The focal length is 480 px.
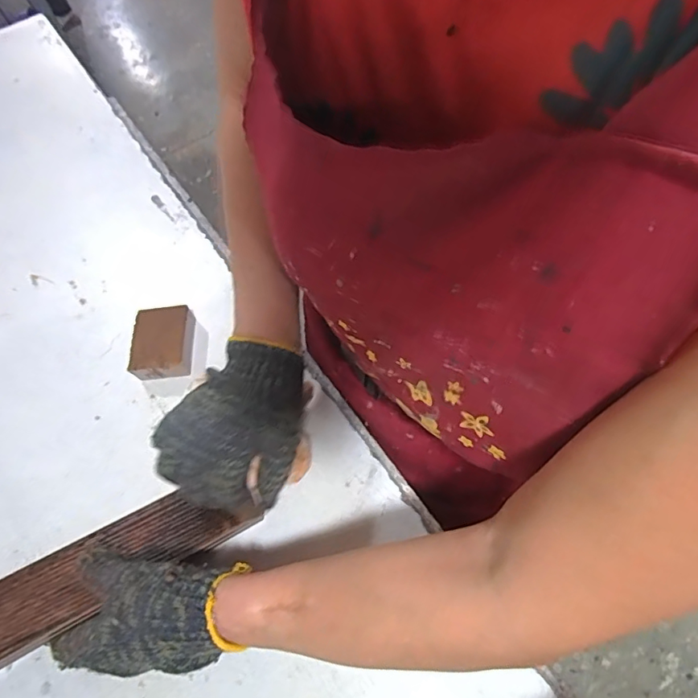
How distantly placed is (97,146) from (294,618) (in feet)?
2.173

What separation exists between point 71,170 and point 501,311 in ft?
2.216

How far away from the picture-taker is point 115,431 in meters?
0.459

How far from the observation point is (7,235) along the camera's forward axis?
2.026ft

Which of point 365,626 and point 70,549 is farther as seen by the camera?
point 70,549

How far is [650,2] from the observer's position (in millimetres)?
112

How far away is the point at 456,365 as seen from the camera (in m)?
0.227

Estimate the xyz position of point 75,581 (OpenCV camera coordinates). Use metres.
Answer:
(-0.196, 0.168, 0.356)

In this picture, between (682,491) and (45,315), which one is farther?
(45,315)

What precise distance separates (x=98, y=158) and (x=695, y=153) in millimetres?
722

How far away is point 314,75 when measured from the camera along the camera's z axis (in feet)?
0.670

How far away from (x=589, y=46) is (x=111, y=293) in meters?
0.529

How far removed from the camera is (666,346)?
0.496 feet

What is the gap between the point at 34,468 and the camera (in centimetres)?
44.6

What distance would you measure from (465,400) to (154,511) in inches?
10.76

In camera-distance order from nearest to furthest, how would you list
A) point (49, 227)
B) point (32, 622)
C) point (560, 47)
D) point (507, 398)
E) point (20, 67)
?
point (560, 47), point (507, 398), point (32, 622), point (49, 227), point (20, 67)

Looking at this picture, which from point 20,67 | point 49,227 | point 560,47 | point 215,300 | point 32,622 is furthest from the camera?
point 20,67

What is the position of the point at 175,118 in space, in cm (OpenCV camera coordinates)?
(-72.3, -97.0, 215.4)

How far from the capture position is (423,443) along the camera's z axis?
0.379 m

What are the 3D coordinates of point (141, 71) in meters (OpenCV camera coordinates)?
(-0.951, -1.283, 2.389)

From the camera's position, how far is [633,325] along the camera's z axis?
153mm

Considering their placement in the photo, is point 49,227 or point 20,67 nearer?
point 49,227

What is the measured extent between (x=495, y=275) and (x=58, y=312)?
0.517 m
